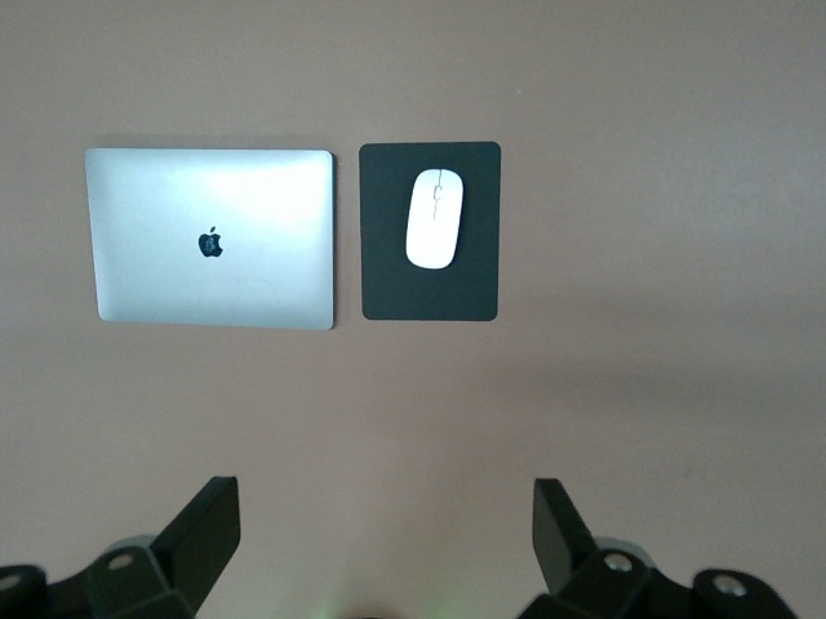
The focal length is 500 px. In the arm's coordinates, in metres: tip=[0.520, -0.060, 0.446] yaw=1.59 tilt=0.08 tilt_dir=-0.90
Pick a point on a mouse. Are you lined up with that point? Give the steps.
Mouse: pixel (434, 216)
Where the gripper would land: (433, 314)
Error right in the image ≈ 0.003 m
Error up in the image ≈ 0.117 m
Image right, in the arm's axes = (cos(yaw), sin(yaw)) = (cos(1.59), sin(1.59)) = (-0.019, 1.000)
Image up, in the arm's axes = (-sin(yaw), cos(yaw)) = (-1.000, -0.019)
Move = error right × image right + error up × image up = 0.003 × (-0.019, 1.000) + 0.117 × (-1.000, -0.019) = (-0.117, 0.001) m
New position = tip + move = (0.520, -0.060) + (-0.117, 0.001) = (0.403, -0.059) m
Distance to move = √((-0.117)² + 0.001²) = 0.117 m
Lined up (within 0.02 m)? 0.117 ≥ 0.02, so no
